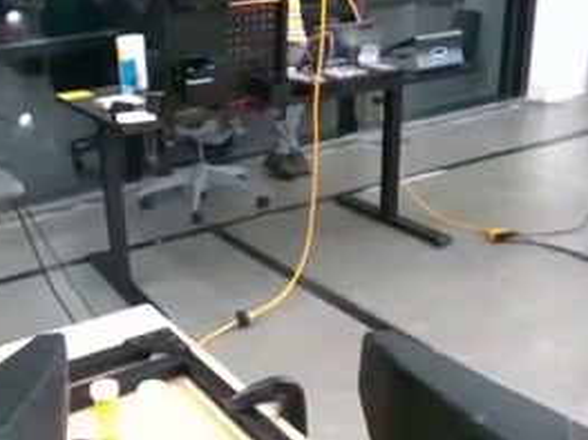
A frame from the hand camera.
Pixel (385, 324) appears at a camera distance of 2.72 meters.
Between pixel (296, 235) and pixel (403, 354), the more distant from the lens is pixel (296, 235).
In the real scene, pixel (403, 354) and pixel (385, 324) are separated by 2.66 meters, point to point.
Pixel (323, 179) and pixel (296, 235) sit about 0.84 meters from each other.
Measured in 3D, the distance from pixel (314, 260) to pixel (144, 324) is 2.35 meters.
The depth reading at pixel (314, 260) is 3.25 meters.
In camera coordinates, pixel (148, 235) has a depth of 3.50 meters.
